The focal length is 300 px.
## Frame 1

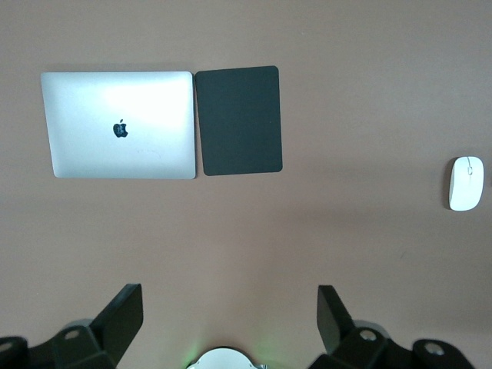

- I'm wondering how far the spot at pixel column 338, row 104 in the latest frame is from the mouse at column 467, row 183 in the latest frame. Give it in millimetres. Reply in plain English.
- Looks like 301 millimeters.
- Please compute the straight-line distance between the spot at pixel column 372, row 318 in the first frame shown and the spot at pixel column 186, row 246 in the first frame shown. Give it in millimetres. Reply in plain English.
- Just about 457 millimeters.
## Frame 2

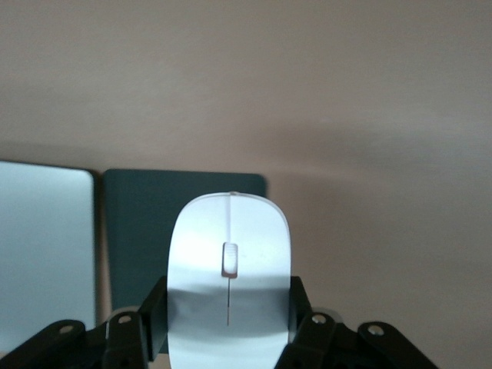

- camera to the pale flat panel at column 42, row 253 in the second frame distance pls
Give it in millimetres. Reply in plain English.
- 292 millimeters.
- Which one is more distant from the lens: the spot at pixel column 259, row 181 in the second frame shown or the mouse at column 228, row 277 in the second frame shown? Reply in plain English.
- Farther: the spot at pixel column 259, row 181 in the second frame shown
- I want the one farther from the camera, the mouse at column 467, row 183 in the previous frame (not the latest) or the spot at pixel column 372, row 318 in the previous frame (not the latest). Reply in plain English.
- Farther: the spot at pixel column 372, row 318 in the previous frame (not the latest)
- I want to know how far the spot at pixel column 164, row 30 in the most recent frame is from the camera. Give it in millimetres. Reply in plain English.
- The spot at pixel column 164, row 30 in the most recent frame sits about 259 millimeters away.
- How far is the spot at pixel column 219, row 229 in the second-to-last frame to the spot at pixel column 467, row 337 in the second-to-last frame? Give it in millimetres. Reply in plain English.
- It's about 628 millimeters.
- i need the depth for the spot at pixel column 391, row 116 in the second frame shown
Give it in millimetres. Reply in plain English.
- Somewhere near 273 millimeters.
